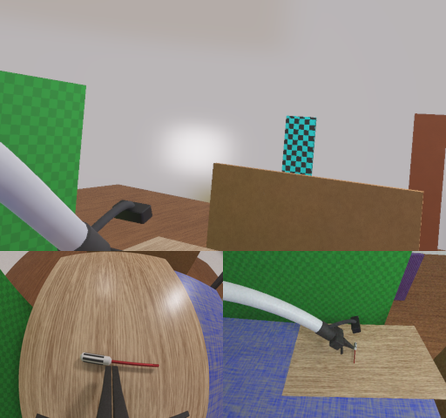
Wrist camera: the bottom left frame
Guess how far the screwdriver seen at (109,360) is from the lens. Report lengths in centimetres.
12.3 cm
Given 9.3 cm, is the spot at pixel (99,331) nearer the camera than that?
no
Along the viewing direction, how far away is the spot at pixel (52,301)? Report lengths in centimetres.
17.2 cm
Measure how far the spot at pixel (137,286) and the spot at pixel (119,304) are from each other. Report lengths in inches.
2.5 in
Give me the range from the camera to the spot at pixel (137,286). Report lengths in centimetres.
18.5 cm
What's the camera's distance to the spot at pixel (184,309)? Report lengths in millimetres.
170 mm
